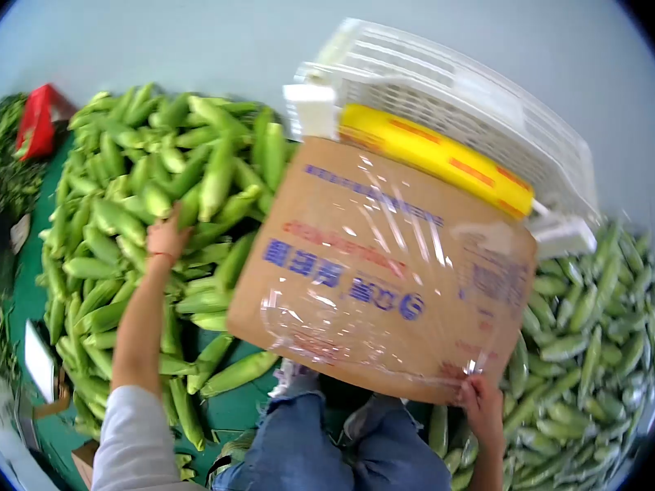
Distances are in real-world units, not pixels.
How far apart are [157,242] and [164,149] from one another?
0.33 meters

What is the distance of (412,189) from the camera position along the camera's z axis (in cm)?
38.7

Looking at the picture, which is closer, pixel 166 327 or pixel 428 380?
pixel 428 380

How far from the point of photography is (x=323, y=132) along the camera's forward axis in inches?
14.93

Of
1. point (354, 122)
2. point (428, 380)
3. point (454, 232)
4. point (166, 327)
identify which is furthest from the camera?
point (166, 327)

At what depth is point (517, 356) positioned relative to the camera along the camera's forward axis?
0.46 metres

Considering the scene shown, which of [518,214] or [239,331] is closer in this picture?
[239,331]

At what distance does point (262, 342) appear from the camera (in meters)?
0.33

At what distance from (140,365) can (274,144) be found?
55.2cm

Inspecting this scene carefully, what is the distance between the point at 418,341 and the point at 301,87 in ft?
1.29

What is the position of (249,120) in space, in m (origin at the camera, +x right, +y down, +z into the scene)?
(-0.220, -0.360, 0.635)

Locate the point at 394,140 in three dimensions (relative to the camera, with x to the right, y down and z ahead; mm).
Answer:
(120, -185, 412)

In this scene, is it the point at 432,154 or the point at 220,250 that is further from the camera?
the point at 220,250

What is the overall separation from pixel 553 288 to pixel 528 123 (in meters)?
0.58

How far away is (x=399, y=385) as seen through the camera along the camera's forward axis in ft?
1.07

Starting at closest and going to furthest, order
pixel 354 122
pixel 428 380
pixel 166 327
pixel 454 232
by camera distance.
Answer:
pixel 428 380, pixel 454 232, pixel 354 122, pixel 166 327

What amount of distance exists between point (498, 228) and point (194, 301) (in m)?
0.67

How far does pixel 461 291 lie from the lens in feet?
1.16

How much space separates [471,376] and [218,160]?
662mm

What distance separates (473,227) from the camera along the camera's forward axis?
372 millimetres

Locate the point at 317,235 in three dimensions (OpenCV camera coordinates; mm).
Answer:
(-14, -14, 361)

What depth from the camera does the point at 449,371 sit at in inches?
12.98

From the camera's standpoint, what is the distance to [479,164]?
40.0 cm
